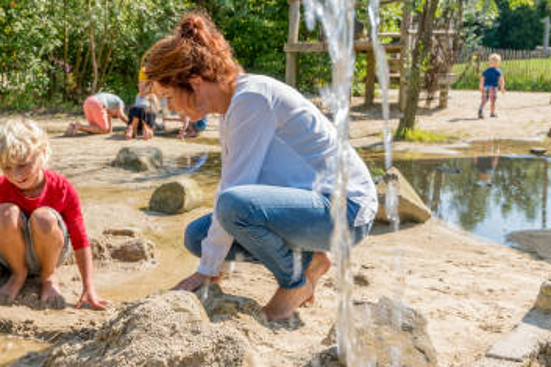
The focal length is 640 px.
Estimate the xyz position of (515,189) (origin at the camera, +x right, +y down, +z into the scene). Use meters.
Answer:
(2.49, 0.07, 7.01)

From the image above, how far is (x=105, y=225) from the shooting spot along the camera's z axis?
194 inches

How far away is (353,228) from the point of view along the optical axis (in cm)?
307

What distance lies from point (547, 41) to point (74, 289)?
3467 cm

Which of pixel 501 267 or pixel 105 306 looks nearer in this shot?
pixel 105 306

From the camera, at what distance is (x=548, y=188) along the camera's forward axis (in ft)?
23.4

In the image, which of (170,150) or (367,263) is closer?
(367,263)

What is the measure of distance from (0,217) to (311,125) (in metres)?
1.60

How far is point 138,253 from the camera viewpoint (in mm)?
4079

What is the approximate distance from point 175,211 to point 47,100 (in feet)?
28.4

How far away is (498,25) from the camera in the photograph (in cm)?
3805

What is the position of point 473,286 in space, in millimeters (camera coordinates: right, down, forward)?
(1132, 596, 3824)

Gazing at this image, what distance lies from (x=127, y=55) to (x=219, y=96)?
37.4ft

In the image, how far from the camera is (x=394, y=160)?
8.74 m

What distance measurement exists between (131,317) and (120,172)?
4824 mm

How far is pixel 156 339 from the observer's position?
89.3 inches

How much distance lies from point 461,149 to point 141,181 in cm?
527

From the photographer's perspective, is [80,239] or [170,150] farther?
[170,150]

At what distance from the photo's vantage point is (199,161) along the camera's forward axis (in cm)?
796

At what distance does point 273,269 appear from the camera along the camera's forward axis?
306 centimetres

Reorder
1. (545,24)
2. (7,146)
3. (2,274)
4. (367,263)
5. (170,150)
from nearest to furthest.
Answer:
(7,146)
(2,274)
(367,263)
(170,150)
(545,24)

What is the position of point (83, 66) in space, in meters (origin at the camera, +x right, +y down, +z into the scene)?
(-4.12, -2.51, 13.41)

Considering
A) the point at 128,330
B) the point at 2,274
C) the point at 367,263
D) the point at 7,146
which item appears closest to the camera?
the point at 128,330
